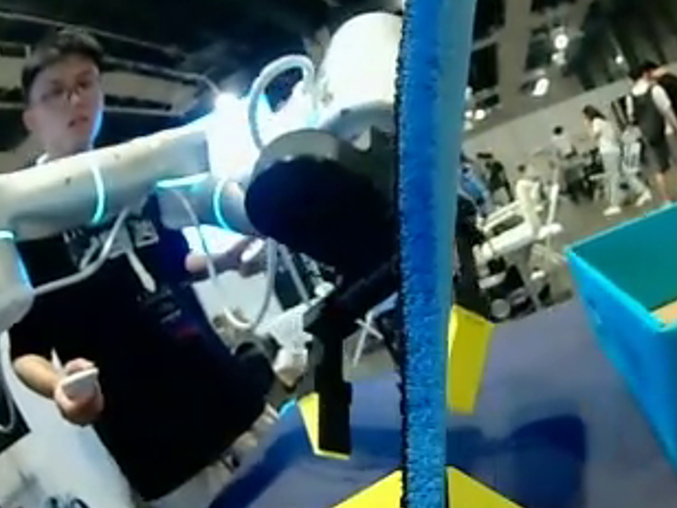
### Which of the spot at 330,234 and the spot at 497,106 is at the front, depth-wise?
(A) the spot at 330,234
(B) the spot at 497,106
A

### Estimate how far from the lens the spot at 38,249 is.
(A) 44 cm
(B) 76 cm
B

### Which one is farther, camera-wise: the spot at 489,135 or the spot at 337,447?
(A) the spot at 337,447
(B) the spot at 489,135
B

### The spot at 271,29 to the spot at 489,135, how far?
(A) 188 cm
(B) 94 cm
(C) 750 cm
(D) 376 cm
D

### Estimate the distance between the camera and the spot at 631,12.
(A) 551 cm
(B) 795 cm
A

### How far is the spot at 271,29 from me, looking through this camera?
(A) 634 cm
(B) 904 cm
A

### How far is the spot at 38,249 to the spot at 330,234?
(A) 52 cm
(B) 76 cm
B

